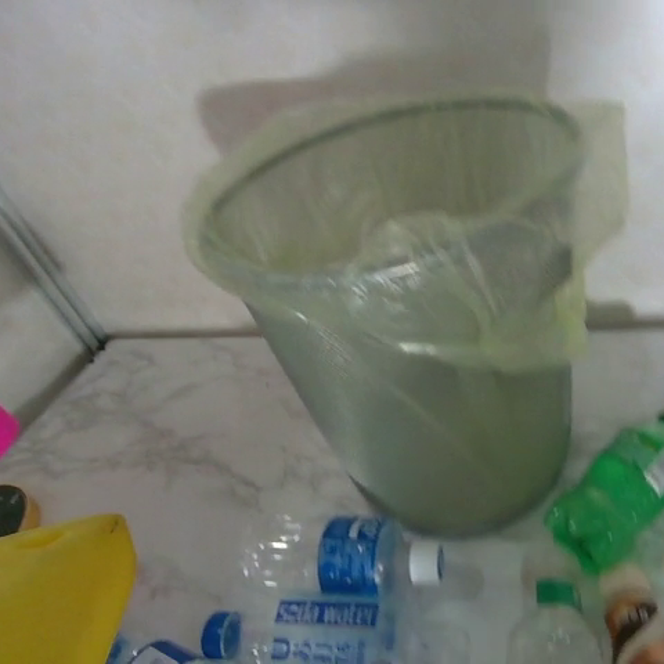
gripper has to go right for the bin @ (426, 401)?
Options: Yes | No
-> Yes
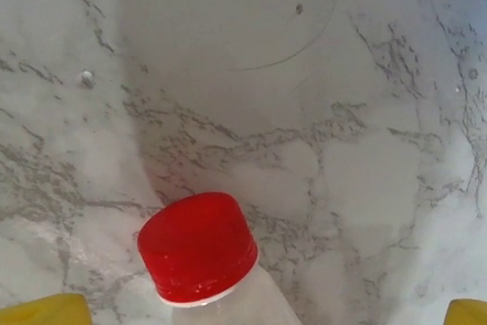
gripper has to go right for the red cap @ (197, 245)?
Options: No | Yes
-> No
